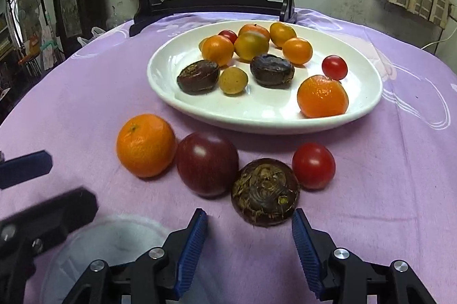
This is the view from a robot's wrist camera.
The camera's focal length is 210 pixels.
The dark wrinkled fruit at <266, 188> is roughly 0.04 m across.
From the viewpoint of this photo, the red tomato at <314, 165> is 0.13 m away.
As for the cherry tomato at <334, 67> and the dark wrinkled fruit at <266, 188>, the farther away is the cherry tomato.
